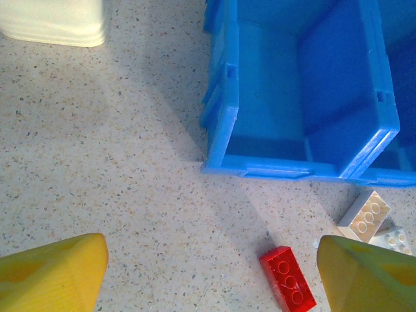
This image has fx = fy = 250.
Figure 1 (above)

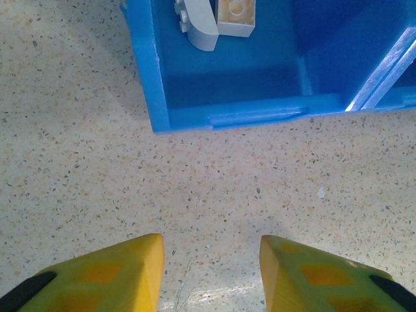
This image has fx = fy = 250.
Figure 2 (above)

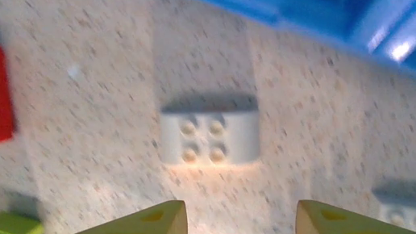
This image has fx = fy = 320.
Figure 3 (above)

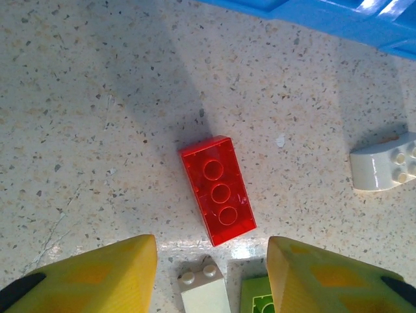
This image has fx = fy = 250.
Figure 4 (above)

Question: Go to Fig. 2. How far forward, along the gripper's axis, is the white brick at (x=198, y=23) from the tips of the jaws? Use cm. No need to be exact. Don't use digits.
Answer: fifteen centimetres

